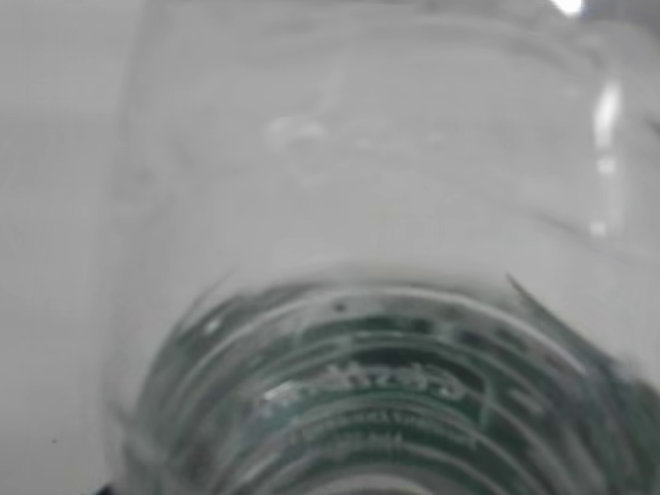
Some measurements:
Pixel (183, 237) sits 27.9 centimetres from the camera.
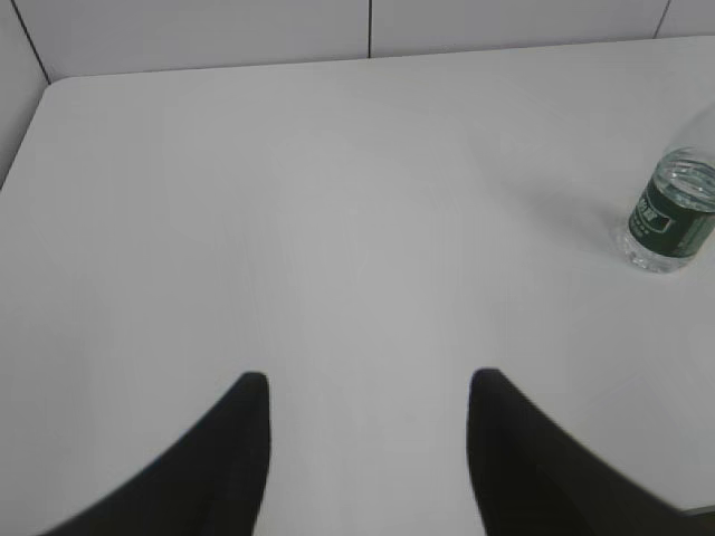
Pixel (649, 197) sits 43.1 centimetres from the camera.
